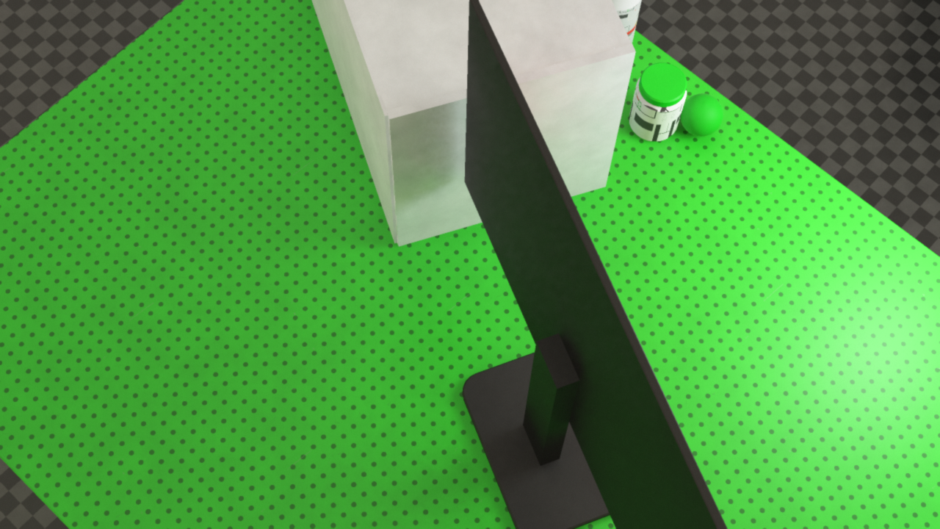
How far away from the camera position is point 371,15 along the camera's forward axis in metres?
1.522

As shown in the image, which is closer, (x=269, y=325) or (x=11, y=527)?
(x=269, y=325)

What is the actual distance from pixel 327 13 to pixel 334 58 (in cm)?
8.8

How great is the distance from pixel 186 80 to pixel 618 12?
58.9 cm

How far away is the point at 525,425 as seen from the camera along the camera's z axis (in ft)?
5.333

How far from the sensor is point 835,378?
1683 millimetres

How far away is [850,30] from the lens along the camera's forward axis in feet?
9.511

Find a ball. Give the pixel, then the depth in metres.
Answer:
(701, 114), 1.780 metres

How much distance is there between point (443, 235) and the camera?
5.767ft

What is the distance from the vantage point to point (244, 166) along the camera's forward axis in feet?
5.893

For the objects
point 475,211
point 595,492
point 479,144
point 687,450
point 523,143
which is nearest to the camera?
point 687,450

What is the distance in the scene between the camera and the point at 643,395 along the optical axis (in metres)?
1.167

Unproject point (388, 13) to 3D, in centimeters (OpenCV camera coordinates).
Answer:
(-9.1, -28.1, 152.4)

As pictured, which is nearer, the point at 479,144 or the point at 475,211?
the point at 479,144

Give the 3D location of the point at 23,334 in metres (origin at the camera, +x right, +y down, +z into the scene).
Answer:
(-0.554, 0.087, 1.691)

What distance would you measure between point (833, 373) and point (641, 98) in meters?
0.423

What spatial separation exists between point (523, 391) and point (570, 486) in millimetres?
130

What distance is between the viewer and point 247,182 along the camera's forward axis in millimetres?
1786
